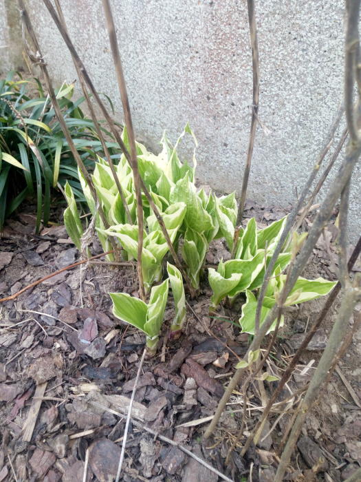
Euclidean distance the green leaf at <177, 297> to the dry twig at <129, 417> - 0.190 metres
the green leaf at <177, 297> len - 0.096 metres
the dry twig at <129, 417> physical width - 0.004 metres
the green leaf at <177, 297> distance from lens - 0.798 metres
